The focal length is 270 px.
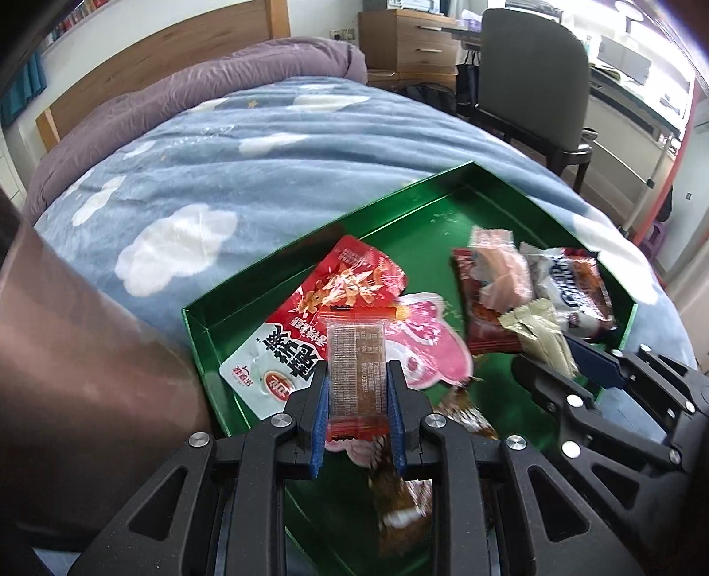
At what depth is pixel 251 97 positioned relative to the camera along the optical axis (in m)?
0.54

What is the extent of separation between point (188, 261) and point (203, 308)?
0.08 m

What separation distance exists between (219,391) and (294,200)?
19.1 centimetres

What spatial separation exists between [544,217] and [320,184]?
22.4cm

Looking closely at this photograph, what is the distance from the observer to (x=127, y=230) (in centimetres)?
26.0

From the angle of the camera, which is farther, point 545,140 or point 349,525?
point 545,140

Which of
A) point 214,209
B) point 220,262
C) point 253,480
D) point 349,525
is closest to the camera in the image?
point 253,480

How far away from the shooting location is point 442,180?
0.23 m

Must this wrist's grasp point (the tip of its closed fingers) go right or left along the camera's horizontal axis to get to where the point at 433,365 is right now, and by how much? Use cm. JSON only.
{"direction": "right", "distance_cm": 4.8}

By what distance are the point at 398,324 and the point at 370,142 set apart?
9.92 inches

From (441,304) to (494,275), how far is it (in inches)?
1.71

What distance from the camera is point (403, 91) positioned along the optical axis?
3.638 ft

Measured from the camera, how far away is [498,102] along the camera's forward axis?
654 mm

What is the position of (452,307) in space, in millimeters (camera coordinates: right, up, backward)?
(69, -6, -186)

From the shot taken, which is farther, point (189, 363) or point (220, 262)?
point (220, 262)

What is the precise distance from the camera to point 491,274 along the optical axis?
0.17 m

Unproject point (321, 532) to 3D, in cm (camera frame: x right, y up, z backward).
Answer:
(-2.0, -13.1, -11.1)

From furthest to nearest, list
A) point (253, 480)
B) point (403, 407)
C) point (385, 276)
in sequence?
point (385, 276), point (403, 407), point (253, 480)

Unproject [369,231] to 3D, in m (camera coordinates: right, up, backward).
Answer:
(0.012, 0.057, -0.225)

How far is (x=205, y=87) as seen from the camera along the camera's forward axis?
60.1 cm

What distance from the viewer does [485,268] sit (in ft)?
0.56

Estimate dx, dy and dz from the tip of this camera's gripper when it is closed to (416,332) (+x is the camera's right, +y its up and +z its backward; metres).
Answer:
(0.039, 0.013, -0.040)

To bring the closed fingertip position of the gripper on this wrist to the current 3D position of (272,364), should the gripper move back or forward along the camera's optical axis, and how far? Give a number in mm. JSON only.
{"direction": "forward", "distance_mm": 34}

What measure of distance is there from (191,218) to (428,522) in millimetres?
327

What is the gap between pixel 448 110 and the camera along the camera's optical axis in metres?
1.11

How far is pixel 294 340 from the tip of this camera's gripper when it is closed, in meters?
0.06

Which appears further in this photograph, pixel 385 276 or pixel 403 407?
pixel 385 276
